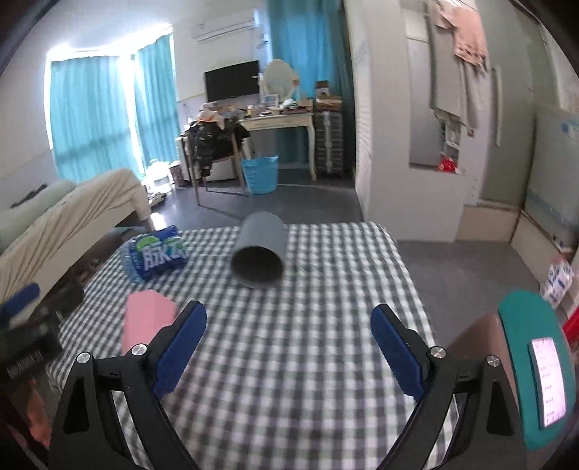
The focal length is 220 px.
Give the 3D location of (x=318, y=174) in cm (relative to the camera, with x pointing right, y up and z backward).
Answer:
(31.1, 73.1, -228.1)

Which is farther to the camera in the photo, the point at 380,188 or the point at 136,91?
the point at 136,91

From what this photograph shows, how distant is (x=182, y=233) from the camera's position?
1.451ft

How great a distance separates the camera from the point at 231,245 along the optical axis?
389 millimetres

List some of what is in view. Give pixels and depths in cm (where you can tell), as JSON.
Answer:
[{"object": "pink cup", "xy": [145, 322], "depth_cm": 18.6}, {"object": "grey cup", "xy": [259, 262], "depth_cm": 32.8}, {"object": "teal phone holder", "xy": [536, 372]}, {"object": "blue water bottle", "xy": [156, 257]}]

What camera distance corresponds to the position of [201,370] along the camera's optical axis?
193 millimetres

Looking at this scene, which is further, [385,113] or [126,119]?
[126,119]

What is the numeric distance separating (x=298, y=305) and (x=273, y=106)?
249.1 centimetres

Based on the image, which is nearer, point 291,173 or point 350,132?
point 350,132

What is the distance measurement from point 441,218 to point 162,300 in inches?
53.75

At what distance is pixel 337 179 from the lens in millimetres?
2225

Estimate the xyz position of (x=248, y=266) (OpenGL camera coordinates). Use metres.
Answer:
(-0.059, -0.034, -0.314)

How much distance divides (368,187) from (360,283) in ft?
3.285

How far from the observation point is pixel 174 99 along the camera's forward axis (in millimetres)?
2430

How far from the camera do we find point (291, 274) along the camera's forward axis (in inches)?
12.38

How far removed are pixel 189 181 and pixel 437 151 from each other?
11.094 ft

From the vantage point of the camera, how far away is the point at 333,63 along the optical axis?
6.043 feet

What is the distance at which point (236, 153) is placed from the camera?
1791 mm
